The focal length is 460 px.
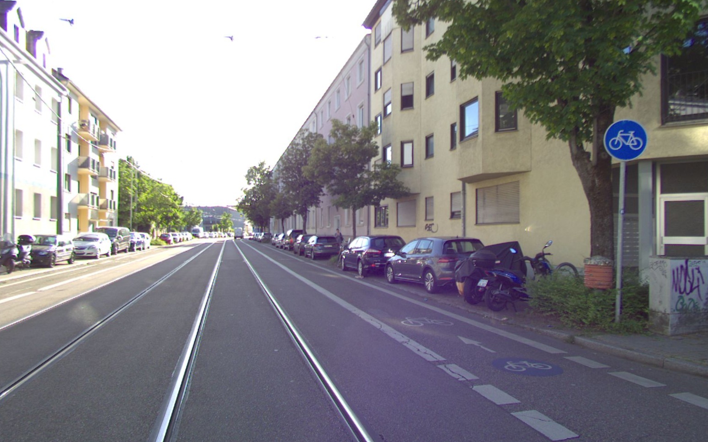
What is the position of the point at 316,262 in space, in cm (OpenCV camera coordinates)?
(-226, 244, 2735)

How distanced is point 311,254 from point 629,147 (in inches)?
855

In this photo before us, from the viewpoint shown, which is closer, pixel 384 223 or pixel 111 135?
pixel 384 223

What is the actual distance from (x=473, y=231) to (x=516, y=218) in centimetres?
248

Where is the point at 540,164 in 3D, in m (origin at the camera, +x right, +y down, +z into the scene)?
(5.31, -1.57, 13.32)

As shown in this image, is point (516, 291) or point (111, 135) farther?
point (111, 135)

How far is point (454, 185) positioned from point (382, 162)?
19.8ft

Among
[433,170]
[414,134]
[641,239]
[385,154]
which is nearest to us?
[641,239]

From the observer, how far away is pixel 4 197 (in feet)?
73.4

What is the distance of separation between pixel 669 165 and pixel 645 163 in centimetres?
209

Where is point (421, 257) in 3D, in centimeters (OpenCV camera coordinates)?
(180, 95, 1234)

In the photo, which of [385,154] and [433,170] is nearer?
[433,170]

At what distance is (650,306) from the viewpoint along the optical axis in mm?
6944

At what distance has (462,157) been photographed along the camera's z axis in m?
15.6

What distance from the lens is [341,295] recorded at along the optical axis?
37.7 feet

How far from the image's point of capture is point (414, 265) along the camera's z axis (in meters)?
12.6

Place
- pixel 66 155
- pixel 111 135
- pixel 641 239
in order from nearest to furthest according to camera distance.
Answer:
1. pixel 641 239
2. pixel 66 155
3. pixel 111 135

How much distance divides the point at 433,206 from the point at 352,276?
4.85 metres

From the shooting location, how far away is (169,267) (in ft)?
68.2

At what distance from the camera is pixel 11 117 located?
22.7m

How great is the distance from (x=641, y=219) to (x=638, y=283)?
3.39 meters

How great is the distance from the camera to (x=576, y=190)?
12025mm

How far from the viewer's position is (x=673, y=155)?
32.0 ft
